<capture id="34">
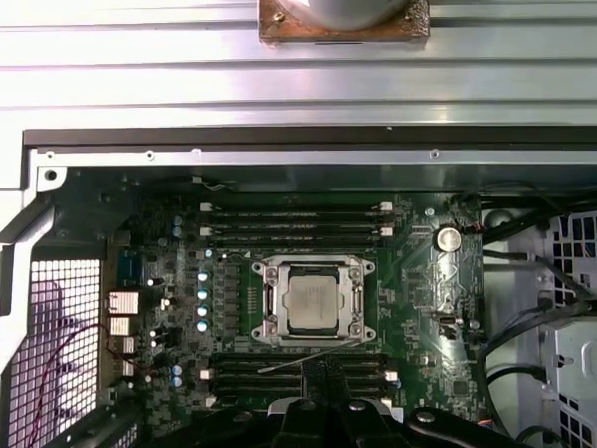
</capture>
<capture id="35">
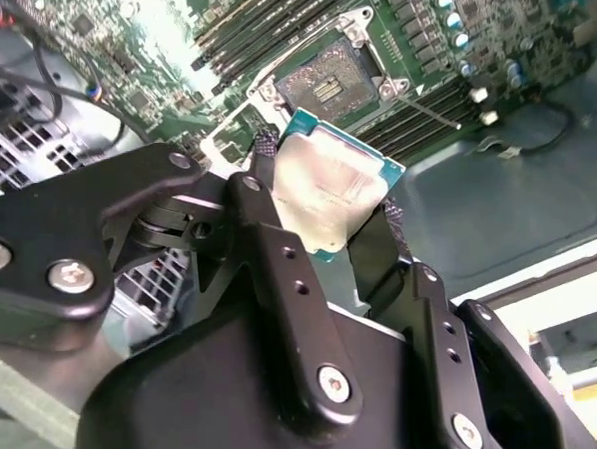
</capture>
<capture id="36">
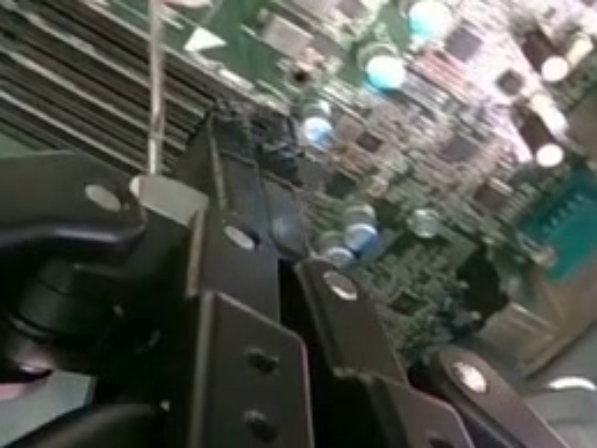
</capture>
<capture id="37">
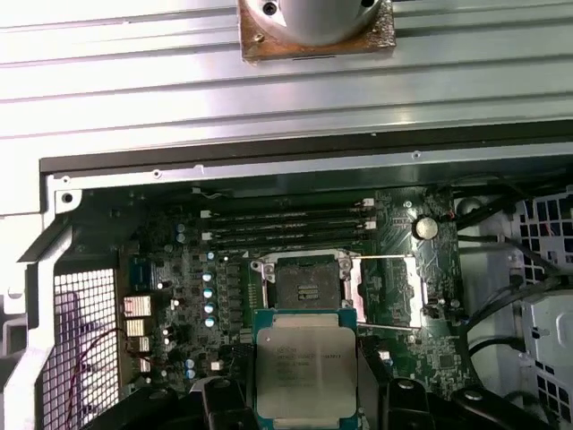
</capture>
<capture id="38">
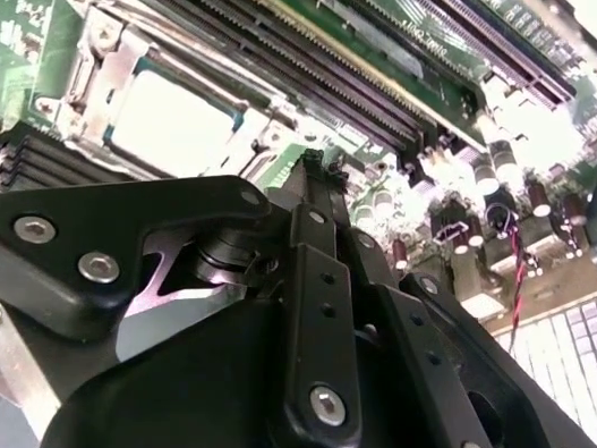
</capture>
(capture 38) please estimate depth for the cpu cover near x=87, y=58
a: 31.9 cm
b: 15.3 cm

b

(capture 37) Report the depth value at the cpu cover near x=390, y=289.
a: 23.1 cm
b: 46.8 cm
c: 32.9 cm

c

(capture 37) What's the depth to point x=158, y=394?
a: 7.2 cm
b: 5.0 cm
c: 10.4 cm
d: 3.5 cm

c

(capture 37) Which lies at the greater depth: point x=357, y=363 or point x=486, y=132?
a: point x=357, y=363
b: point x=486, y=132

b

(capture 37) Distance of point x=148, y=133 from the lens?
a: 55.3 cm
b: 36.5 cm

b

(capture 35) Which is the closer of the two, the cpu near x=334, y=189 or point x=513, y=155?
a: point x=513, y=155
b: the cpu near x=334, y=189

b

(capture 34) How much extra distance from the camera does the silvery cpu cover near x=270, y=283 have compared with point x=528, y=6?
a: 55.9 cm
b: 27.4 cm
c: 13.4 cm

c

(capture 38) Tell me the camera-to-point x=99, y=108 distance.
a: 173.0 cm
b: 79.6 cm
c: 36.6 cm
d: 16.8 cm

d

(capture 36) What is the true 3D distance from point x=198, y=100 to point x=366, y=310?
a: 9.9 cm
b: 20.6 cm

a

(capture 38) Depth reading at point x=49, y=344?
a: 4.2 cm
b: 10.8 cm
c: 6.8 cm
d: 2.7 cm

c

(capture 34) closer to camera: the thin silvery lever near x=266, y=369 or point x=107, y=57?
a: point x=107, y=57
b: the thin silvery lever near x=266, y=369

a

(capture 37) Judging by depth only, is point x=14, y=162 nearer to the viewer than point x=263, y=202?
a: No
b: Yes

b

